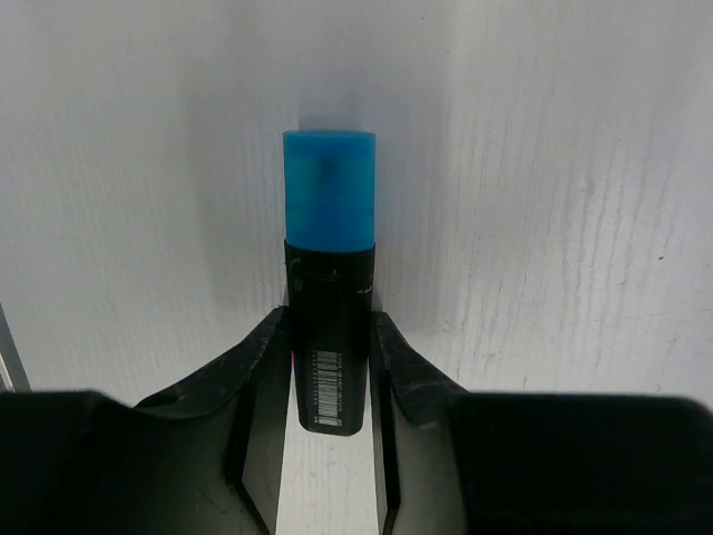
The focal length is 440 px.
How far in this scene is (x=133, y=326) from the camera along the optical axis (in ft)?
0.540

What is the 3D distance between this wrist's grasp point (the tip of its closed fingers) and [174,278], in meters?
0.058

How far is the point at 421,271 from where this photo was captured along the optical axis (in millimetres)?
141

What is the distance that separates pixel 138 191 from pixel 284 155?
5.6 centimetres

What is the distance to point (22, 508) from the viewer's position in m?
0.030

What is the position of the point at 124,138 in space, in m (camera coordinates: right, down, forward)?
(-0.070, -0.042, 0.136)

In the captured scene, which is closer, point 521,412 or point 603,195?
point 521,412

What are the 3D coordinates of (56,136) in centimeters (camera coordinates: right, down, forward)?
(-9.4, -4.3, 13.9)

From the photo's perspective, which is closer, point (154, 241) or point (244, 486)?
point (244, 486)

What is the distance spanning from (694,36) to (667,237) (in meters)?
0.053

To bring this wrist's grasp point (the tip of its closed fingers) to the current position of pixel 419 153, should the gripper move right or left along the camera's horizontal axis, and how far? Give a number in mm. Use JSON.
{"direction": "right", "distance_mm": 26}

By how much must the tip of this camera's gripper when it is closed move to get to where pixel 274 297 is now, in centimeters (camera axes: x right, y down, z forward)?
(-2.0, -0.8, 0.2)

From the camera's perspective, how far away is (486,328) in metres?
0.146

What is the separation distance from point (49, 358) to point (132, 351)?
0.039 meters

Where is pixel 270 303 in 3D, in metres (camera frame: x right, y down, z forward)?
(-0.027, 0.011, 0.153)

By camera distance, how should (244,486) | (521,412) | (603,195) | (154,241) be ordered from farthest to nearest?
(154,241) > (603,195) > (244,486) > (521,412)

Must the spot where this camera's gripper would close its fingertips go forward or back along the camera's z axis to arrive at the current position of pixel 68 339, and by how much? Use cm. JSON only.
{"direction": "forward", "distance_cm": 2.2}

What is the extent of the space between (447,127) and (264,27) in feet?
0.188

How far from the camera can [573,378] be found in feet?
0.489

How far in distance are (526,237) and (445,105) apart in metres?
0.046

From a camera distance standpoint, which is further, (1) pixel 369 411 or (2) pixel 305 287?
(1) pixel 369 411

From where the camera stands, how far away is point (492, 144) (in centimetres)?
12.3

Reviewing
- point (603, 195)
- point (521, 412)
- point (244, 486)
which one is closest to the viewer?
point (521, 412)

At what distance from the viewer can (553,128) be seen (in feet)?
0.392

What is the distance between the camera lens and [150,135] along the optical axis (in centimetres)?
13.5

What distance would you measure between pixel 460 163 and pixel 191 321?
0.355ft

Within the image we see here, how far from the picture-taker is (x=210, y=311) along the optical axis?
15.7cm
